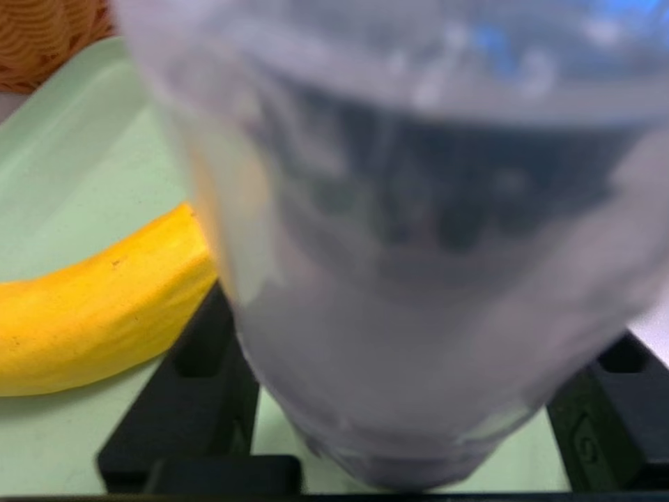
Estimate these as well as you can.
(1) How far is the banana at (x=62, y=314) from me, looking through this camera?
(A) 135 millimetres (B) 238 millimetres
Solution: (A)
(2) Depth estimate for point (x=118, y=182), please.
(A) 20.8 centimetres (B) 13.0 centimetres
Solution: (A)
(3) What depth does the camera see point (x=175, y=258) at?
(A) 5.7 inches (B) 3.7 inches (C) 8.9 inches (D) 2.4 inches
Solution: (A)
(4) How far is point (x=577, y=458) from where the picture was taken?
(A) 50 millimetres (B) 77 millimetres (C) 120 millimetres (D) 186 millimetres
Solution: (C)
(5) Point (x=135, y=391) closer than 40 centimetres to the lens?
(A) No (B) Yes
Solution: (B)
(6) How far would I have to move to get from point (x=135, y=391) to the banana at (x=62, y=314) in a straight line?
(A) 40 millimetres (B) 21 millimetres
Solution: (A)
